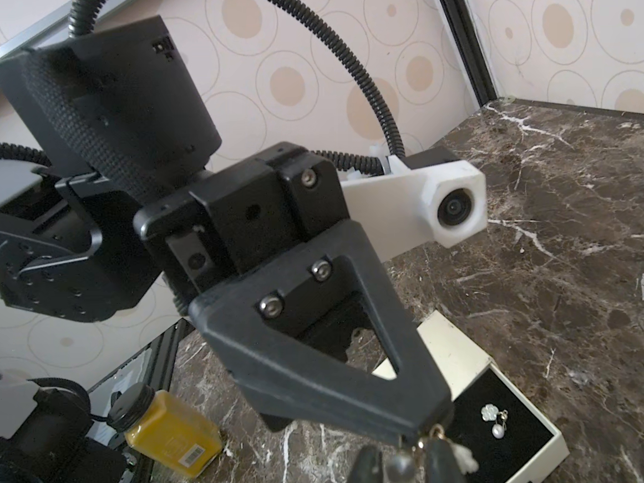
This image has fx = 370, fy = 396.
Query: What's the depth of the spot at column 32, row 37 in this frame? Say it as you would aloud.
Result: fifty-eight centimetres
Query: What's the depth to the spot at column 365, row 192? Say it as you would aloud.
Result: eighteen centimetres
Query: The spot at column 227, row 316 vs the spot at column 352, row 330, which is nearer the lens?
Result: the spot at column 227, row 316
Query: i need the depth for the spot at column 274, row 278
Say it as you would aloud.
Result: fourteen centimetres
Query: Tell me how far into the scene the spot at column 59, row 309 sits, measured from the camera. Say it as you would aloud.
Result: twenty-four centimetres
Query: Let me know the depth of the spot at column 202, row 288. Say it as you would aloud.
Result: fifteen centimetres
